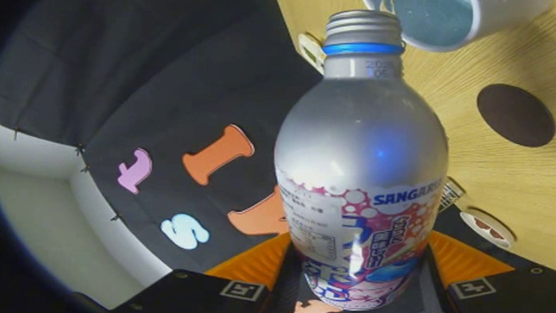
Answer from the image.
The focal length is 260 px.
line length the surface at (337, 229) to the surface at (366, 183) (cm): 2.4
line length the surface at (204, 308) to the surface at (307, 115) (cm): 8.3
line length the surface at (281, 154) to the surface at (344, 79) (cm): 3.6
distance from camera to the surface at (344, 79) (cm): 8.1
